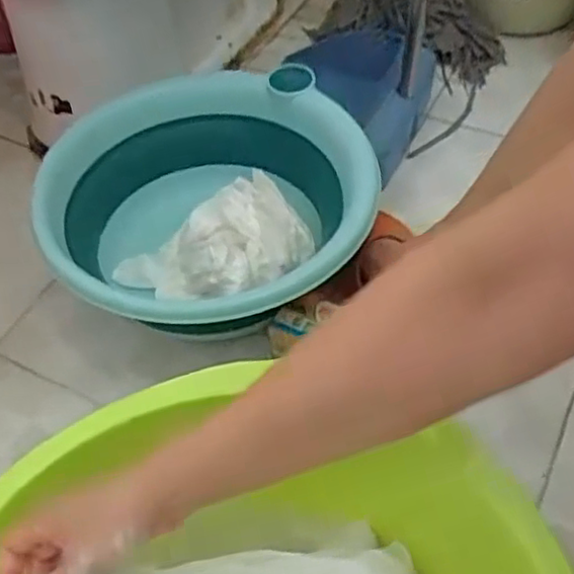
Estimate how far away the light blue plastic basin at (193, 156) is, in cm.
76.0
